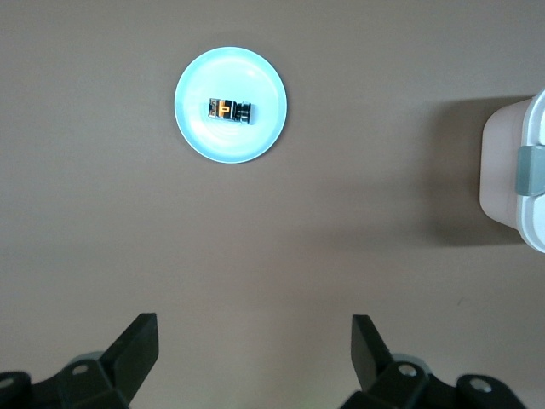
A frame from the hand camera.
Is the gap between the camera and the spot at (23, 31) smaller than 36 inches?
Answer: Yes
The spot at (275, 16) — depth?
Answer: Roughly 21.1 inches from the viewpoint.
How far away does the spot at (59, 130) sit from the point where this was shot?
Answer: I'd estimate 22.3 inches.
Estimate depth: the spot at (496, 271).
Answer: Approximately 23.8 inches.
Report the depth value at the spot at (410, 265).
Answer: Approximately 23.8 inches.
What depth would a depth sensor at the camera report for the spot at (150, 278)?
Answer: It's about 23.9 inches away.
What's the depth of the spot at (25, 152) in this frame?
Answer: I'd estimate 22.5 inches.
